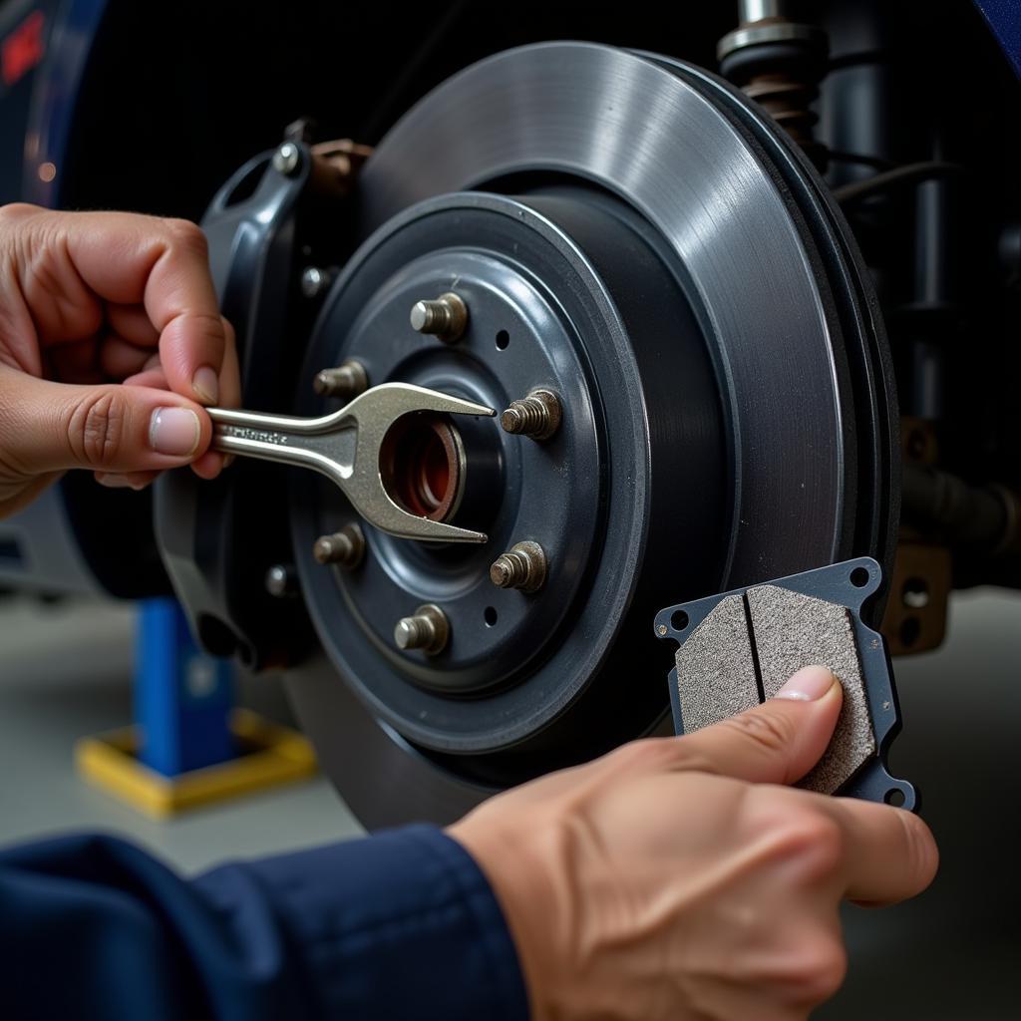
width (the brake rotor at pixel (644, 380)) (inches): 12.0
